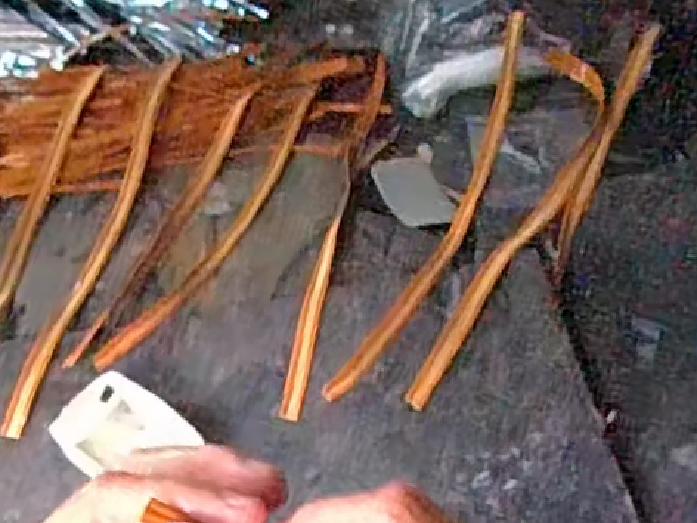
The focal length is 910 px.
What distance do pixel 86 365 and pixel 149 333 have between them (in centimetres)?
5.8

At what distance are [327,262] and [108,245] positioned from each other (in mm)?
212

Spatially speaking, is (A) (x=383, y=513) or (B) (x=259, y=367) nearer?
(A) (x=383, y=513)

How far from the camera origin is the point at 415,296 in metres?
0.756

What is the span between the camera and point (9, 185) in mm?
895

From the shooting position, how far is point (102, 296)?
2.592 ft

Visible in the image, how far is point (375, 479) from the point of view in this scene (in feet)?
2.160

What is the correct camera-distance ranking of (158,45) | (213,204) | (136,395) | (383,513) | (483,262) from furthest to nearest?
(158,45), (213,204), (483,262), (136,395), (383,513)

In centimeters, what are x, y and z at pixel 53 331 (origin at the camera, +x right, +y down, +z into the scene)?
(-24.2, 5.8, 76.2)

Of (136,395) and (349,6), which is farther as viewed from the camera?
(349,6)

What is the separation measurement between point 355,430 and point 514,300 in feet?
0.575

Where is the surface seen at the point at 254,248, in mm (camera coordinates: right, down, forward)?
(-84, -11, 826)

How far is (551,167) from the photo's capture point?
2.802ft

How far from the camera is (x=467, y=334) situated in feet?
2.371

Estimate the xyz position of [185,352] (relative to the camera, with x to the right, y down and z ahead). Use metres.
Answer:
(-0.130, 0.073, 0.735)

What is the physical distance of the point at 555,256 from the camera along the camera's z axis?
0.783 m

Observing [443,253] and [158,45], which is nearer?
[443,253]

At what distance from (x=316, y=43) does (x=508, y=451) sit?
20.87 inches

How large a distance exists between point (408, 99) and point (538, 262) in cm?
24.1

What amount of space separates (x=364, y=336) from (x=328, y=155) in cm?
23.5

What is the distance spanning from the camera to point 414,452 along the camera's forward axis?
673 millimetres

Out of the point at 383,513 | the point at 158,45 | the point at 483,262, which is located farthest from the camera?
the point at 158,45

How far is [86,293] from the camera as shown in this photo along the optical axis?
0.800m
